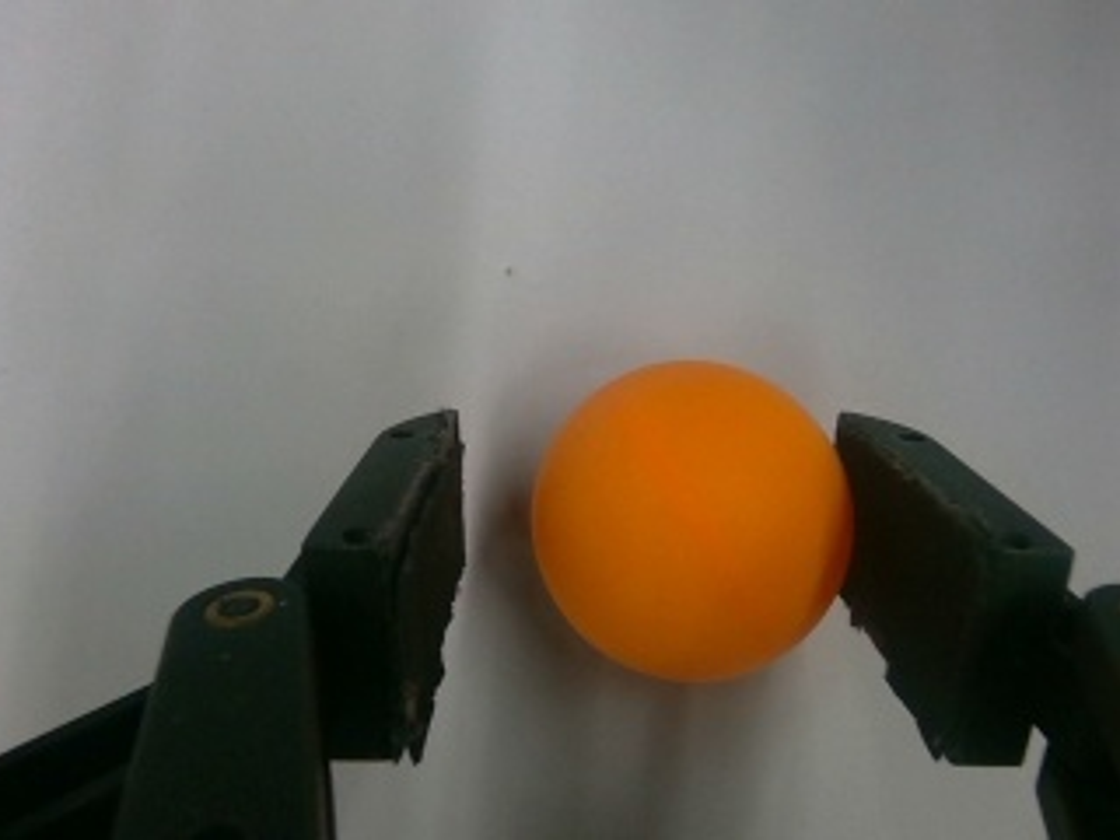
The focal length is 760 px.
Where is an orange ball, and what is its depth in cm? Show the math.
Location: (691, 519)
Edge pixels: (579, 407), (804, 632)
Apparent span = √((804 − 579)² + (632 − 407)²) = 318 px
Actual span ≈ 3.4 cm
Depth = focal length × actual span / apparent span = 760 × 3.4 / 318 = 8.1 cm
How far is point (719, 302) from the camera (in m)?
0.12
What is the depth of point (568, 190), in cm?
12.4
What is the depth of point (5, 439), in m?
0.12
